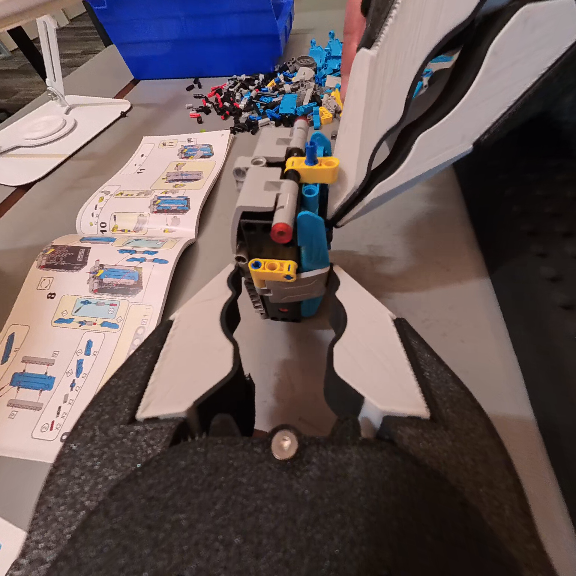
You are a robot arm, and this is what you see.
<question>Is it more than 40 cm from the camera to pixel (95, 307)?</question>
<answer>No</answer>
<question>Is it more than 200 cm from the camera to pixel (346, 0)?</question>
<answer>No</answer>
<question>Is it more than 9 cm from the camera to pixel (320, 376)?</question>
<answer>Yes</answer>
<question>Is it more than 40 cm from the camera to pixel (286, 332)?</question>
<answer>No</answer>
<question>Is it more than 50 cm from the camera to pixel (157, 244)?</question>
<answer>No</answer>
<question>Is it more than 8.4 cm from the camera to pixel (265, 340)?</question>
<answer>Yes</answer>
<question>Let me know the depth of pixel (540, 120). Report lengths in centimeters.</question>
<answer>25.7 cm</answer>
